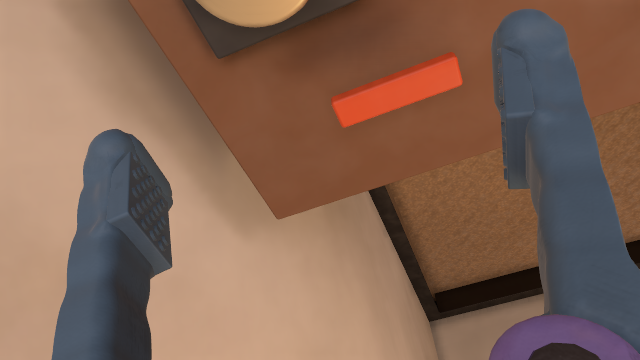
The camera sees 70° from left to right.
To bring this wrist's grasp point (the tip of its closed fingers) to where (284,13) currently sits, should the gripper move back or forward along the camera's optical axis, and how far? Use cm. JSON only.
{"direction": "forward", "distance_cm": 7.9}

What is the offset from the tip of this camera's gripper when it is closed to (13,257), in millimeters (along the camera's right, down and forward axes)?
(-127, 52, 58)

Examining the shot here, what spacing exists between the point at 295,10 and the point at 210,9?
3.9 cm

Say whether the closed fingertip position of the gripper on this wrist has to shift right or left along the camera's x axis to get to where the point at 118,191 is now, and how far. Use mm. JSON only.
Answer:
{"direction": "left", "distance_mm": 48}

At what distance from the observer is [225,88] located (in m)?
0.285

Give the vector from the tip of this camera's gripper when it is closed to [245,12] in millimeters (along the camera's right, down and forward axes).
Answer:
(-33, -59, 78)

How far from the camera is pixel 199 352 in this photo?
29.5cm

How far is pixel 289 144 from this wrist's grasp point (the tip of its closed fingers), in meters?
0.181

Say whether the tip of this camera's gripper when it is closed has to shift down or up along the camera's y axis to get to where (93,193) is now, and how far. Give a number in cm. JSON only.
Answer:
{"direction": "down", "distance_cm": 2.3}

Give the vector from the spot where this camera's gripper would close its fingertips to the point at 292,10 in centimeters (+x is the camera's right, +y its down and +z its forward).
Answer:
(-1.1, -6.0, 7.8)

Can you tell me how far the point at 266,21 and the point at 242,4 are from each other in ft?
0.043

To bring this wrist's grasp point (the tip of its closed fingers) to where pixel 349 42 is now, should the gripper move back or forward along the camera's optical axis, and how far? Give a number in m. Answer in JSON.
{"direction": "forward", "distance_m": 0.134}

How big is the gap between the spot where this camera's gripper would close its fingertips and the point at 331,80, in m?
0.156

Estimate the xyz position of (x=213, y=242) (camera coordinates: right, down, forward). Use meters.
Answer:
(-0.084, 0.049, 0.358)

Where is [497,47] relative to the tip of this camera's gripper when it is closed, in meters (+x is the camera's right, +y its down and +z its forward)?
(0.046, -0.014, -0.021)

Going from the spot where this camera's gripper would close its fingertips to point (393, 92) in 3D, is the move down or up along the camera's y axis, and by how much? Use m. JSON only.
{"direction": "up", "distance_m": 0.026}

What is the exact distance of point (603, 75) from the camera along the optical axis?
0.947 ft

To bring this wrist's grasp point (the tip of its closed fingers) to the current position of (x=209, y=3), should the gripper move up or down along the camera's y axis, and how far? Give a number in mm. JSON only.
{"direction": "up", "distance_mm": 62}

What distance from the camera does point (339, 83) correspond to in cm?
28.6
